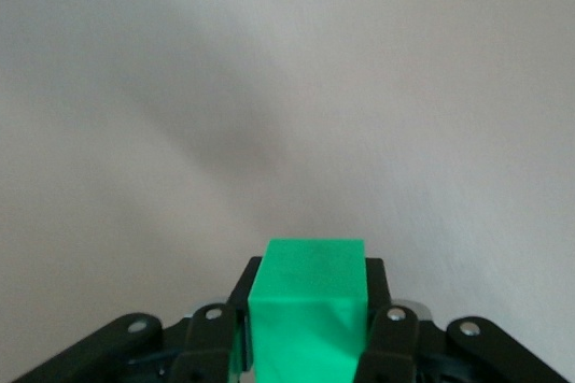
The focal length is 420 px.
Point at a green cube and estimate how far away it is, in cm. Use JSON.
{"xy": [309, 312], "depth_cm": 11.8}
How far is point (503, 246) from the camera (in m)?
0.26
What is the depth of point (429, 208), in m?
0.25
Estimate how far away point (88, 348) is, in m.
0.10
